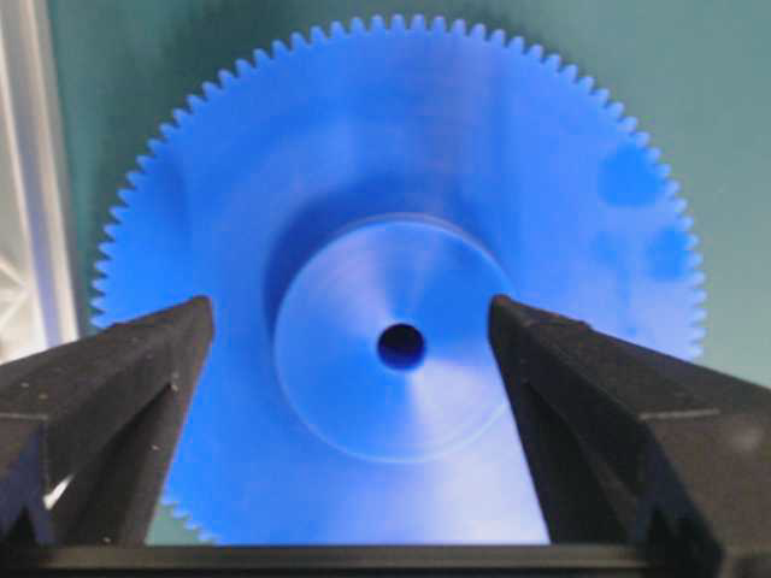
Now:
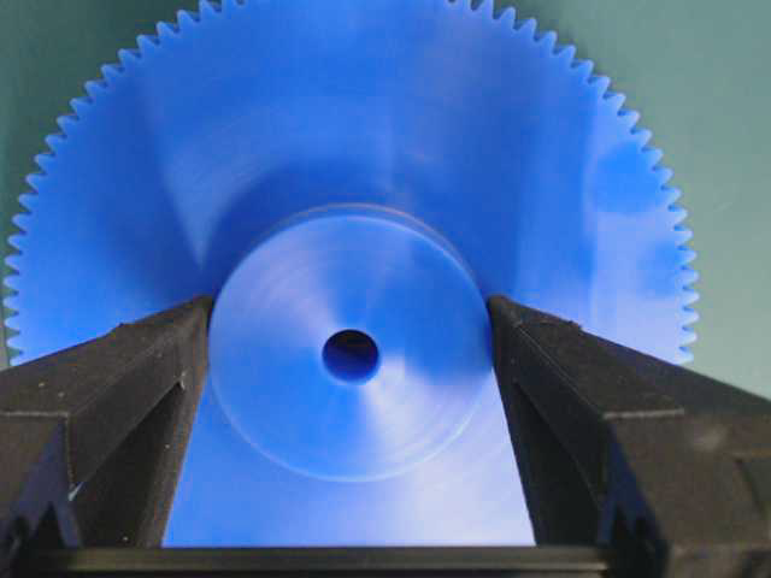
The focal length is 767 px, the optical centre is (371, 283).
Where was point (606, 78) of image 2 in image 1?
[605, 91]
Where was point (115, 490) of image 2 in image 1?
on the gripper
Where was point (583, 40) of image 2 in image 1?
[582, 60]
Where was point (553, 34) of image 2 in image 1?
[556, 56]
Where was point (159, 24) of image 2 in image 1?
[225, 70]
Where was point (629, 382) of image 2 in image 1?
on the gripper
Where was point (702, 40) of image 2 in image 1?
[685, 53]
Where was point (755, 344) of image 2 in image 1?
[762, 319]
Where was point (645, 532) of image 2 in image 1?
on the gripper
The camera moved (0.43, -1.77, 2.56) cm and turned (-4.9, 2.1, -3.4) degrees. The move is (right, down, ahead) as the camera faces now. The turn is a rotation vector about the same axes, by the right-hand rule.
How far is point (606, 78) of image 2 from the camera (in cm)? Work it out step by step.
Same point in image 1: (605, 91)
Lens distortion: small
Corrected for the turn = (605, 91) rotated by (4.9, -2.1, 3.4) degrees = (593, 36)
Shift in y = 36 − 78 = -42 px
Pixels from centre = 36 − 283 = -247 px
Depth = (focal length × move down − pixels from centre × move ahead) ÷ shift = (767 × (-1.77) − (-247) × 2.56) ÷ (-42) = (-1357.59 − (-632.32)) ÷ (-42) = -725.27 ÷ (-42) = 17.3 cm
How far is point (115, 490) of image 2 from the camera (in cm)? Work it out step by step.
Same point in image 1: it moves with the camera, so can't triangulate
Estimated depth ≈ 12.8 cm
